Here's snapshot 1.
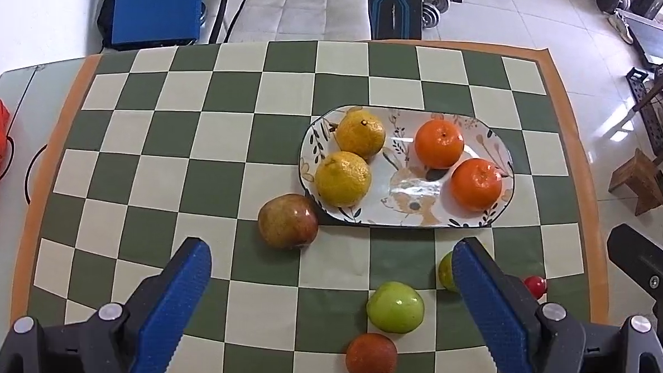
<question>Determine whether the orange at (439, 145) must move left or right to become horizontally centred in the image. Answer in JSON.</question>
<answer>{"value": "left"}</answer>
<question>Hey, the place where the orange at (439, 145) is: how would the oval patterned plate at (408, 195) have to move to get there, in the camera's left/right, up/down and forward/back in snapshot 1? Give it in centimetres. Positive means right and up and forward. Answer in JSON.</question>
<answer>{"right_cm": 3.3, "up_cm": 6.1, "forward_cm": -1.6}</answer>
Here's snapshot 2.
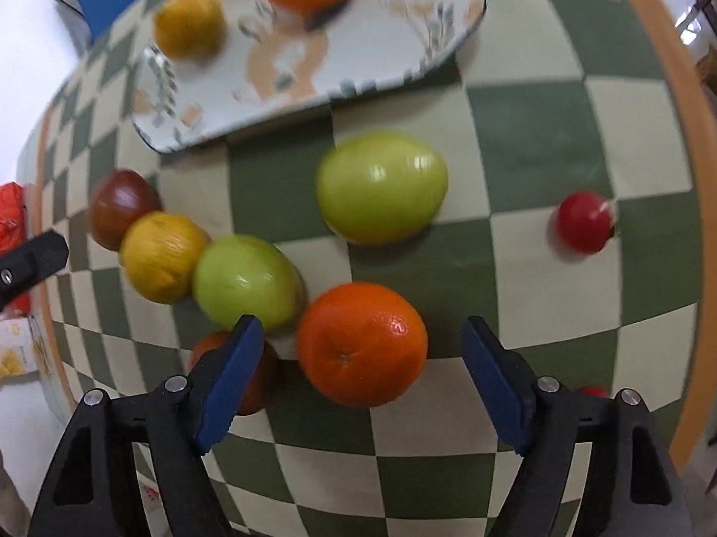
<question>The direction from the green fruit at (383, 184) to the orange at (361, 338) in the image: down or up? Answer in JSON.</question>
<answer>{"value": "down"}</answer>
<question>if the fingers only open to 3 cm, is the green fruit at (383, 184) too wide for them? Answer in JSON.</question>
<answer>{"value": true}</answer>
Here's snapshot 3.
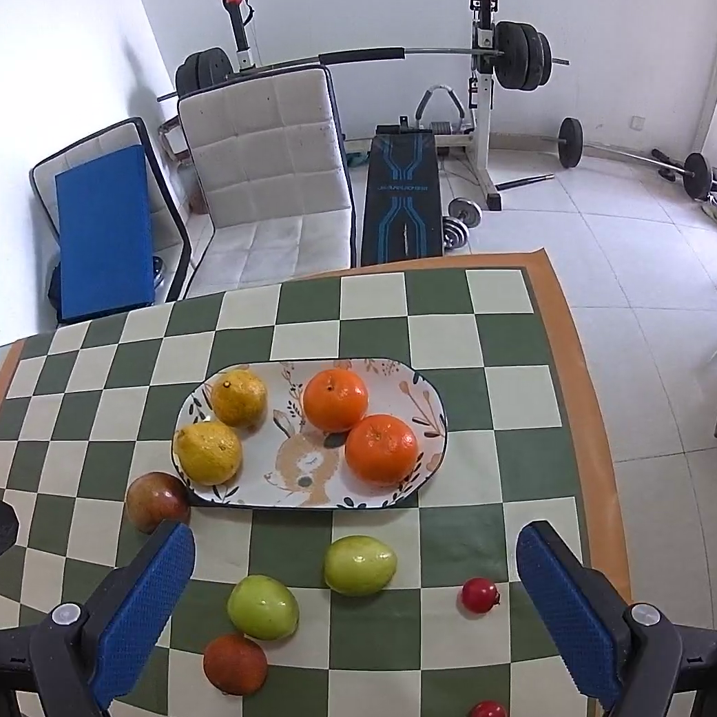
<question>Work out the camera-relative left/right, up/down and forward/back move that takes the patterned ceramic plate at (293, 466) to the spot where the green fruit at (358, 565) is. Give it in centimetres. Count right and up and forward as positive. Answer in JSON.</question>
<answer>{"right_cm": 6.1, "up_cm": -6.7, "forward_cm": -8.8}</answer>
